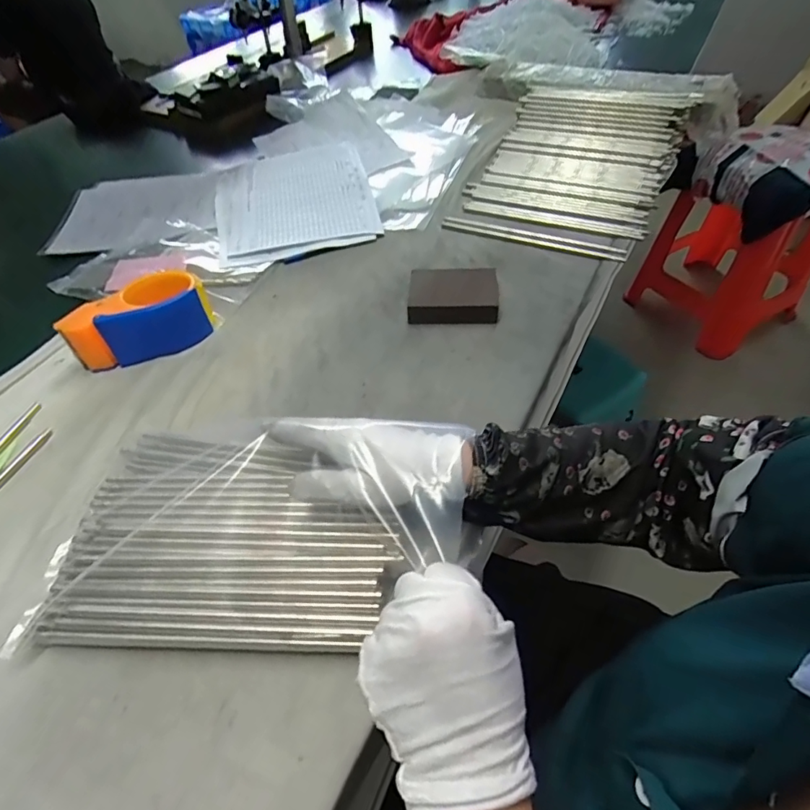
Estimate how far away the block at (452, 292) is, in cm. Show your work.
Edges: (408, 296), (499, 296)
True size ≈ 10.1 cm
Size in pixels = 499 - 408 = 91 px
Focal length ≈ 480 px
Distance = focal length · true size / size in pixels = 480 · 10.1 / 91 = 53.3 cm
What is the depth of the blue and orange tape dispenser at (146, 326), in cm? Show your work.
Edges: (73, 353), (207, 294)
True size ≈ 15.7 cm
Size in pixels = √((207 - 73)² + (353 - 294)²) = 146 px
Distance = focal length · true size / size in pixels = 480 · 15.7 / 146 = 51.6 cm
